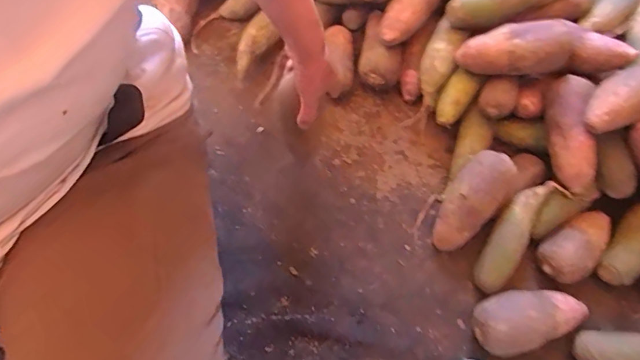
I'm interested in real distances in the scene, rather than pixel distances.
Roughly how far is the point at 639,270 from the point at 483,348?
243 mm

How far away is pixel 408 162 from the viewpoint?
0.74 metres

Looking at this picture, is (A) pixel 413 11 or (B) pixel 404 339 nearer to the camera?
(B) pixel 404 339

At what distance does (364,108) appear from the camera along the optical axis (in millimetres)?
782

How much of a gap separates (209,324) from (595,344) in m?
0.56

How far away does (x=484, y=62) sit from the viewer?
26.10 inches

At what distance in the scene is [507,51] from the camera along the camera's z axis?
2.076 ft

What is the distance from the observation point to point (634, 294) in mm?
648

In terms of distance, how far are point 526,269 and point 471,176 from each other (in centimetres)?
18.0

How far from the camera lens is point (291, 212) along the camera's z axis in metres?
0.71

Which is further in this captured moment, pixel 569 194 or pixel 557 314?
pixel 569 194

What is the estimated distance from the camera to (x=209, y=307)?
28.5 cm

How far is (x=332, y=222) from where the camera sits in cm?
70.1

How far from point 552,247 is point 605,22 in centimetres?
37.9

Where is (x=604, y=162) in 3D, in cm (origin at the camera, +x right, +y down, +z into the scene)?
(41.9, -2.6, 64.4)

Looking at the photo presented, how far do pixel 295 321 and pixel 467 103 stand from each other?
16.53 inches

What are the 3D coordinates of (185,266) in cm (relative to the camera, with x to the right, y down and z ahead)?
(-8.7, 5.6, 29.5)

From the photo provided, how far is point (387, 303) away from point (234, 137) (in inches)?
14.27

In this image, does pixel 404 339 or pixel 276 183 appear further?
pixel 276 183

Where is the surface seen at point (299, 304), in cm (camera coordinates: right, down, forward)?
(-2.9, 18.2, 65.4)

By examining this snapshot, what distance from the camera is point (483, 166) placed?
639 millimetres
